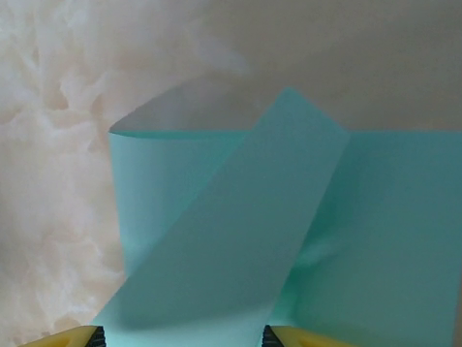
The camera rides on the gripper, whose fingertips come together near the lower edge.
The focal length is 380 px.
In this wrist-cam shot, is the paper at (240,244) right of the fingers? Yes.
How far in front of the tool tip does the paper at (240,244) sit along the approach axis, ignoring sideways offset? Roughly 1.1 centimeters ahead of the tips.
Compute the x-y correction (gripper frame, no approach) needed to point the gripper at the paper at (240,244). It's 1.4 centimeters right and 2.1 centimeters up in the gripper's frame.
